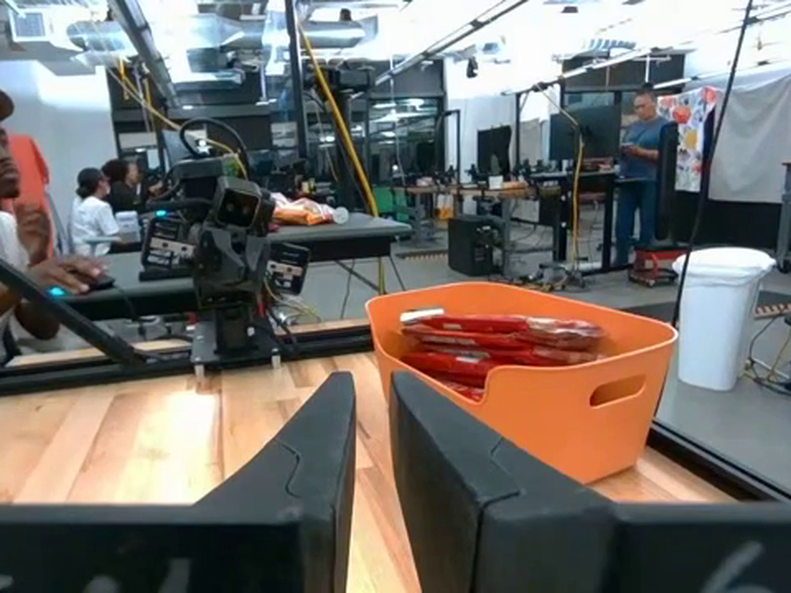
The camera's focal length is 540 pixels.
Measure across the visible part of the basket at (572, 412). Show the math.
True size ~ 26.3 cm
Edges: (371, 332), (653, 411)
Apparent size = sqrt((653 - 371)**2 + (411 - 332)**2) = 293 px
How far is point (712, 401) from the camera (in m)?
2.395
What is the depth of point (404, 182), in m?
5.324
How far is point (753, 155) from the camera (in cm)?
400.5
